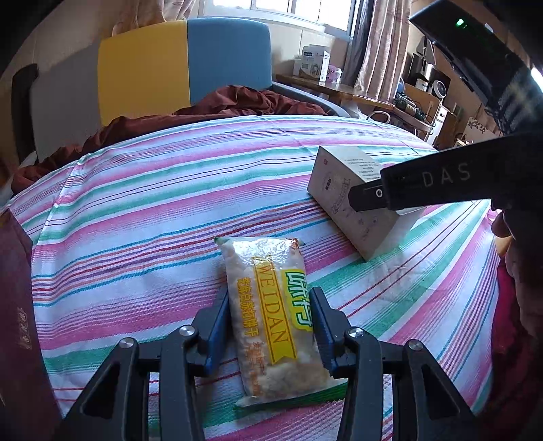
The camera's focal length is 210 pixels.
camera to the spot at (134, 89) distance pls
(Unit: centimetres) 51.8 centimetres
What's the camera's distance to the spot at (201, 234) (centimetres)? 15.4 centimetres
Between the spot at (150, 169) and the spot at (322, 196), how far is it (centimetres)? 19.7 centimetres
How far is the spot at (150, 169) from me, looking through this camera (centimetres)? 20.9 centimetres
